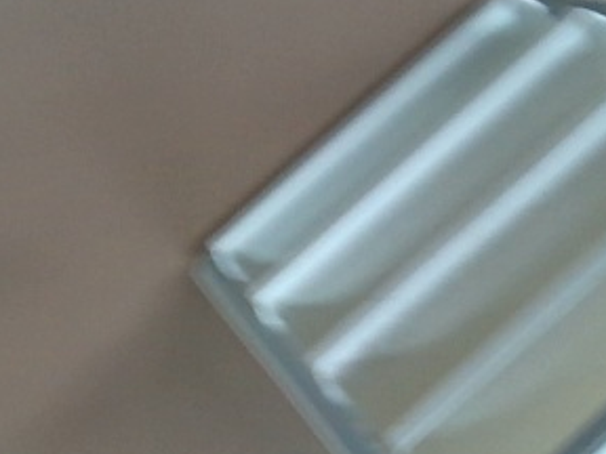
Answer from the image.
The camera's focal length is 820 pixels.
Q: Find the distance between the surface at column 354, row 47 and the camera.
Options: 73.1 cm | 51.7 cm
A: 51.7 cm
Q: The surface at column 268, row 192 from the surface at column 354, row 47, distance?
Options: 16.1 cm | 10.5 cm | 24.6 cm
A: 10.5 cm
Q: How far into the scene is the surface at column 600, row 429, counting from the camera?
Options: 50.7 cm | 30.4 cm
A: 30.4 cm
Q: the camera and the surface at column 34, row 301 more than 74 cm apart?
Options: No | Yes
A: No
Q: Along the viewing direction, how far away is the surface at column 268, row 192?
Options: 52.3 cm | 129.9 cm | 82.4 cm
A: 52.3 cm
